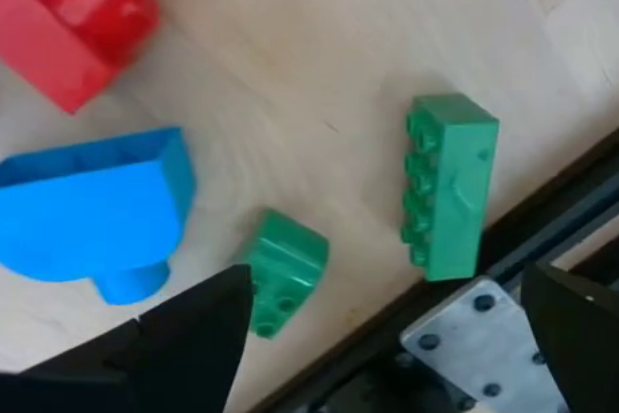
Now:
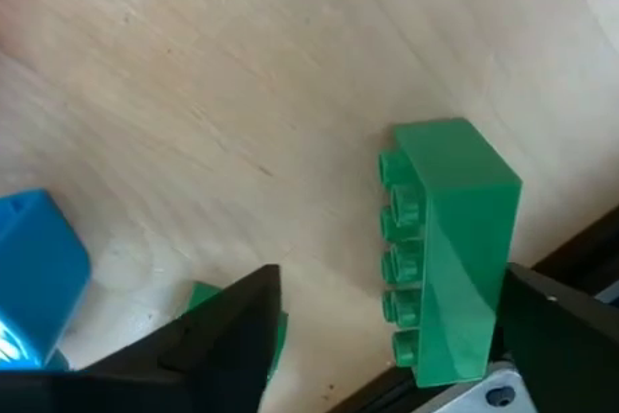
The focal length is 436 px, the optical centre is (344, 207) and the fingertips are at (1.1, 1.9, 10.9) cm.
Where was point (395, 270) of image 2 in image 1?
[418, 188]
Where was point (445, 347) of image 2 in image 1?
[448, 249]
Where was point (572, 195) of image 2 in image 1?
[534, 158]
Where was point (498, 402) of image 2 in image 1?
[482, 307]
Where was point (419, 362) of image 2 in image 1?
[430, 260]
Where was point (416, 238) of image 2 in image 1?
[431, 166]
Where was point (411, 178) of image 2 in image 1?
[429, 121]
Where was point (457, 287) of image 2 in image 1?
[458, 198]
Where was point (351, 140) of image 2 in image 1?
[389, 106]
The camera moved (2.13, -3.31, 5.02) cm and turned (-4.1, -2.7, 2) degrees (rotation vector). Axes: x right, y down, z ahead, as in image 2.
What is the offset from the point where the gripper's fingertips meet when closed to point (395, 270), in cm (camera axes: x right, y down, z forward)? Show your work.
Match in image 1: (418, 188)
Lens distortion: small
With the camera's turn undone = (418, 188) rotated by (4.1, 2.7, -2) degrees = (439, 153)
Parallax in y = 153 - 270 = -117 px
Pixels from centre = 153 - 207 = -54 px
Depth = (focal length · move down - pixels from centre · move ahead) / parallax = (436 · (-3.31) - (-54) · 5.02) / (-117) = (-1443.16 - (-271.08)) / (-117) = -1172.08 / (-117) = 10.0 cm
Right of the camera = (x - centre x) · depth / focal length = (395 - 344) · 10.0 / 436 = 1.2 cm
Down from the camera = (y - centre y) · depth / focal length = (270 - 207) · 10.0 / 436 = 1.4 cm
From the fingertips = (right, down, depth) - fingertips = (1.2, 1.4, 10.0) - (1.1, 1.9, 10.9) = (0.1, -0.5, -0.9) cm
Between the fingers? yes
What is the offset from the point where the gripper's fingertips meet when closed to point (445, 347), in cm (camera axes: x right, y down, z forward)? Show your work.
Match in image 1: (448, 249)
Lens distortion: small
With the camera's turn undone = (448, 249) rotated by (4.1, 2.7, -2) degrees = (470, 214)
Parallax in y = 214 - 347 = -133 px
Pixels from centre = 214 - 207 = 7 px
Depth = (focal length · move down - pixels from centre · move ahead) / parallax = (436 · (-3.31) - 7 · 5.02) / (-133) = (-1443.16 - 35.14) / (-133) = -1478.3 / (-133) = 11.1 cm
Right of the camera = (x - centre x) · depth / focal length = (445 - 344) · 11.1 / 436 = 2.6 cm
Down from the camera = (y - centre y) · depth / focal length = (347 - 207) · 11.1 / 436 = 3.6 cm
From the fingertips = (right, down, depth) - fingertips = (2.6, 3.6, 11.1) - (1.1, 1.9, 10.9) = (1.5, 1.7, 0.2) cm
Between the fingers? maybe
